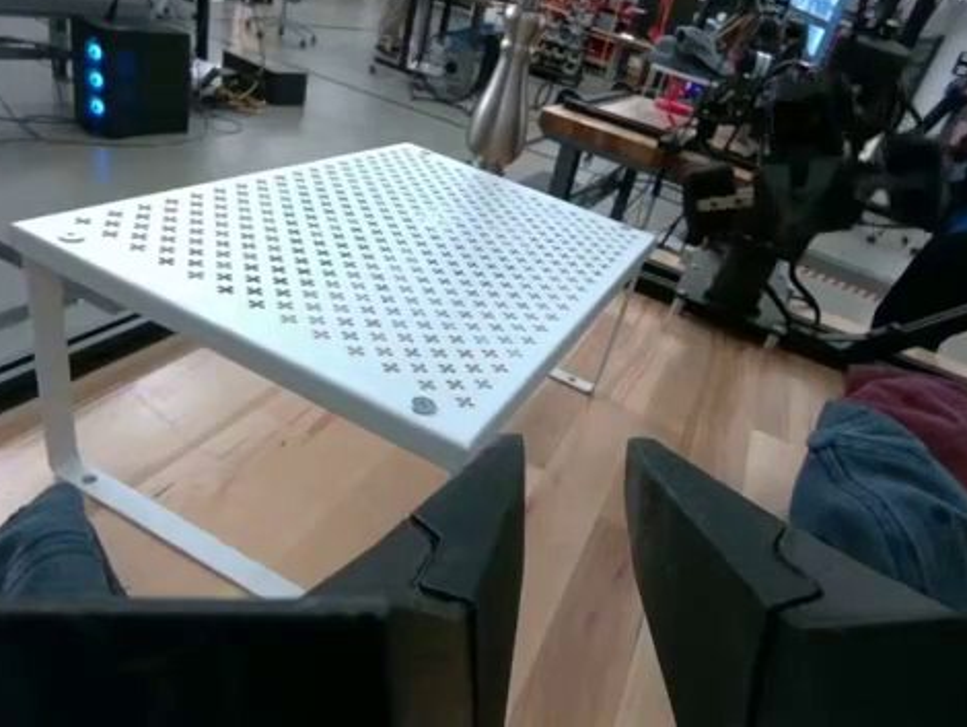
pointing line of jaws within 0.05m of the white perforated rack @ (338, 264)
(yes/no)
no
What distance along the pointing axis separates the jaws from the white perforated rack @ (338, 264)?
0.221m
